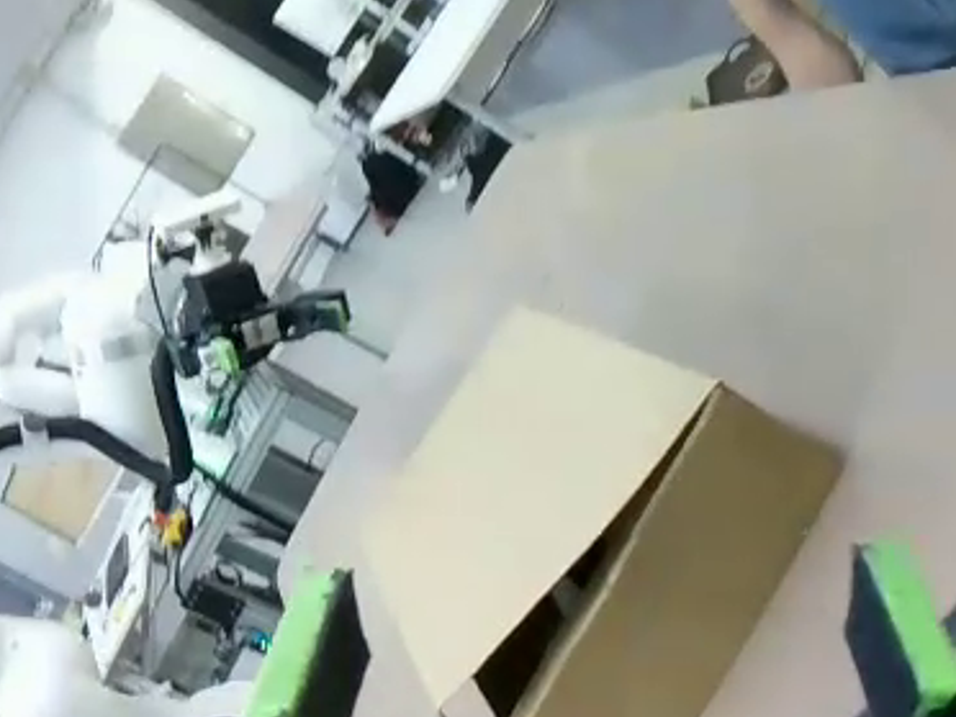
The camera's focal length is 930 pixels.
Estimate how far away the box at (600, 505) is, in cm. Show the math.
Actual span ≈ 18.3 cm
Endpoints: (488, 701), (681, 367)
Span in pixels = √((681 − 488)² + (701 − 367)²) = 386 px
Distance from the camera = focal length × actual span / span in pixels = 930 × 18.3 / 386 = 44.1 cm
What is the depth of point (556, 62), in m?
4.199
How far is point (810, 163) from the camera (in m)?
0.571
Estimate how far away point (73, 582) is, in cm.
515.1
